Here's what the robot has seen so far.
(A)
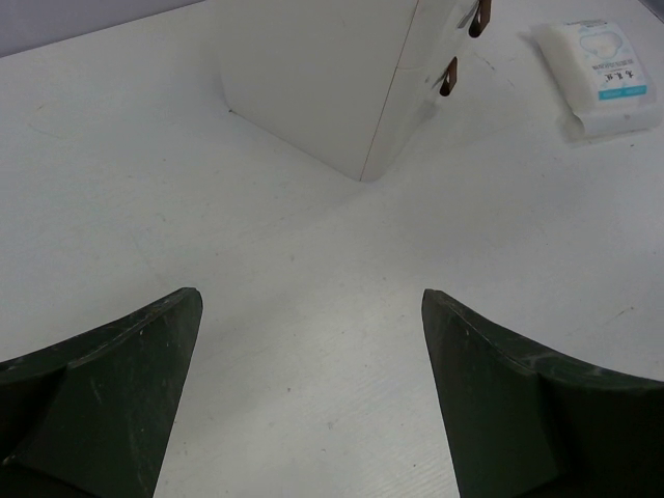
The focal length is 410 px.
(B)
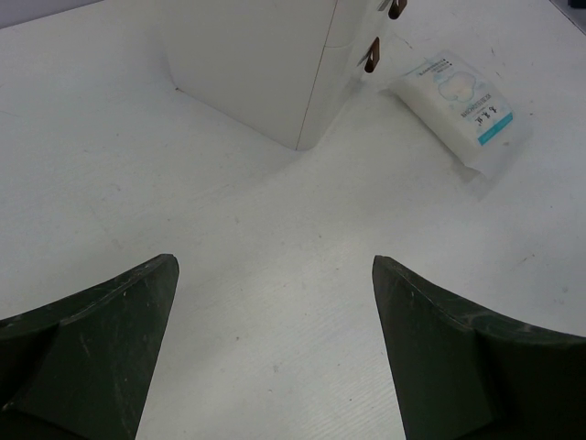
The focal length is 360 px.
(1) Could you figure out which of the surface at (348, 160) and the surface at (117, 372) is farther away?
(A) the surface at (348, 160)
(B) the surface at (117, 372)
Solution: A
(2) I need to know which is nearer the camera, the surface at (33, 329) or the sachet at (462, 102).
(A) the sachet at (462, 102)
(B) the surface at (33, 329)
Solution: B
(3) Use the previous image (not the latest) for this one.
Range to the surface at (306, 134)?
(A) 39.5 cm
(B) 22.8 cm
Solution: A
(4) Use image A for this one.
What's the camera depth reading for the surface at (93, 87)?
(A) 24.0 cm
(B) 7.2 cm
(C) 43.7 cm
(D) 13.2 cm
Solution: C
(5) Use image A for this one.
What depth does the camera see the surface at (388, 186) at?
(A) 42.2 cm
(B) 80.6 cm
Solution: A
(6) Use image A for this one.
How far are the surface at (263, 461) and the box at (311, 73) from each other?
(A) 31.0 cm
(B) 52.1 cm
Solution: A
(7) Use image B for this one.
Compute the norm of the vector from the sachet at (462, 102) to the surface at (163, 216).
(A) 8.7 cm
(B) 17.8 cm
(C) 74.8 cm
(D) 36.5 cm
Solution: D
